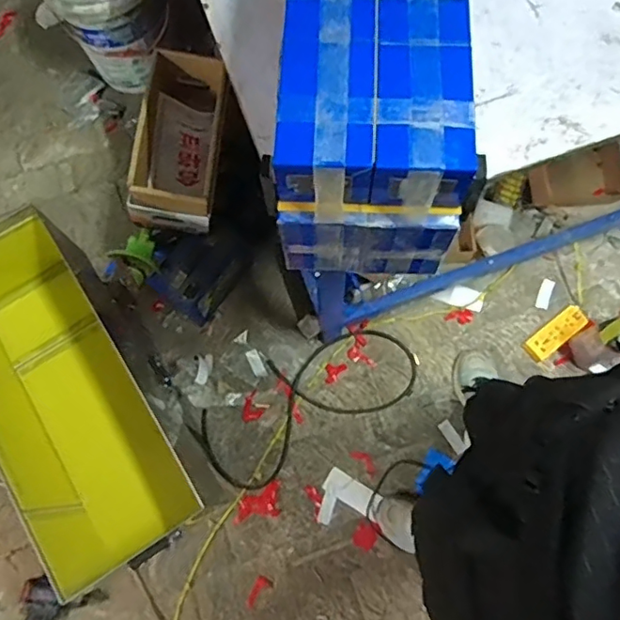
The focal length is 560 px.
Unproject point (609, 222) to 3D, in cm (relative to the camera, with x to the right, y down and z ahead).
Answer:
(77.2, -22.7, 143.5)

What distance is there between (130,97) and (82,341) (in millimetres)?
872

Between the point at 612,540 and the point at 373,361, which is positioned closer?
the point at 612,540

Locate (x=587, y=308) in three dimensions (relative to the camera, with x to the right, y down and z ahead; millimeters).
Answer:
(744, -4, 1491)

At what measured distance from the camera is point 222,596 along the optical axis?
4.276 ft

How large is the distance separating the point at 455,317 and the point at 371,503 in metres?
0.525

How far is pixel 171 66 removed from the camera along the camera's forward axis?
1.377m

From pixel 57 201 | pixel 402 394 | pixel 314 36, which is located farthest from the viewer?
pixel 57 201

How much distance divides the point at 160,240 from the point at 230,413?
48.1 cm

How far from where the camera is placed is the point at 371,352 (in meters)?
1.465

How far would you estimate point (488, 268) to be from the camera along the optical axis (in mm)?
1427

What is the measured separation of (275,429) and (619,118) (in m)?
1.000

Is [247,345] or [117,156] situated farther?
[117,156]

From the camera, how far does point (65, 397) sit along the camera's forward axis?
46.53 inches

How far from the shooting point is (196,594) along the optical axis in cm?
130.8

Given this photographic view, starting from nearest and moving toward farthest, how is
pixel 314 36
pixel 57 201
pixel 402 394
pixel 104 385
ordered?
pixel 314 36
pixel 104 385
pixel 402 394
pixel 57 201

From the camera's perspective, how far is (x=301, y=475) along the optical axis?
137.1 cm

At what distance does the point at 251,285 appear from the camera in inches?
58.50

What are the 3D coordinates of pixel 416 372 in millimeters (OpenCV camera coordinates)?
(277, 162, 1444)

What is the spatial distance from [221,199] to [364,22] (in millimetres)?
851

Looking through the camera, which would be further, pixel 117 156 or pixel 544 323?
pixel 117 156

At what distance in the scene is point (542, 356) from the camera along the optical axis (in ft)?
4.672

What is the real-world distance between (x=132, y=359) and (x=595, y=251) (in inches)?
48.42
